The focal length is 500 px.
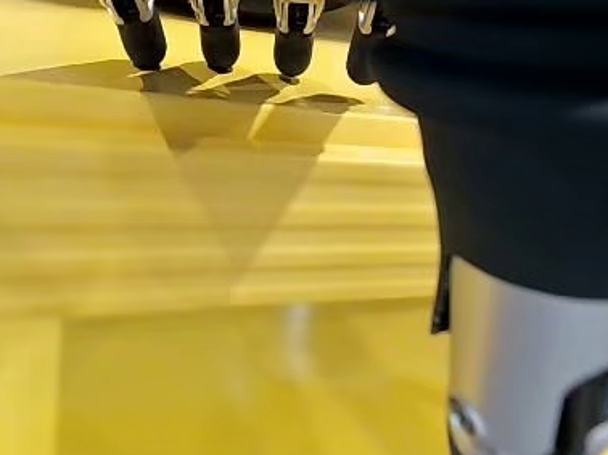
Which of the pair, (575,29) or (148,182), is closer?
(575,29)

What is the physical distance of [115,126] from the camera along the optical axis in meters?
0.11

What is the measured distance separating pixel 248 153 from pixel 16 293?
6.3 cm

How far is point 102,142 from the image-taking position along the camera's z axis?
10.7 cm

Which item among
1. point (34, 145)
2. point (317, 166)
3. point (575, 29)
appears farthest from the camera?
point (317, 166)

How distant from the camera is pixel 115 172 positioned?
11.0 cm

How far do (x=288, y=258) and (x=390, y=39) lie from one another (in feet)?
0.26

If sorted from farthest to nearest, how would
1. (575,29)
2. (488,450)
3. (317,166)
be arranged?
(317,166) > (488,450) > (575,29)

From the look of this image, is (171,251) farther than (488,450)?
Yes

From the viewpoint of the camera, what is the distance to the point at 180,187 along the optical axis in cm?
11.7

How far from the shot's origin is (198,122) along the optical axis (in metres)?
0.12

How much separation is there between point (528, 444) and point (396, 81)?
5.0 centimetres

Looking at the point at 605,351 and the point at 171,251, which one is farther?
the point at 171,251

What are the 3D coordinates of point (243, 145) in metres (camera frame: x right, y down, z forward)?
(-0.015, -0.020, 0.121)

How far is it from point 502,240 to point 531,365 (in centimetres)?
1.7

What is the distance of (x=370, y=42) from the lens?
168 mm

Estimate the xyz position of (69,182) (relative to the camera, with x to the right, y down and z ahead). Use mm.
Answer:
(-52, -10, 106)

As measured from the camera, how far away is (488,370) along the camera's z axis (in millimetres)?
71

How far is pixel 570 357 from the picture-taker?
65 millimetres

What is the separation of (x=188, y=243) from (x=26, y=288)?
3.9 cm

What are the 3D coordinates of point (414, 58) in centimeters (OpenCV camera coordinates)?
(1.3, -2.0, 6.2)

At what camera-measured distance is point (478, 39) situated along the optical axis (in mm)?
55

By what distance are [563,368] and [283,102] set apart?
85 millimetres
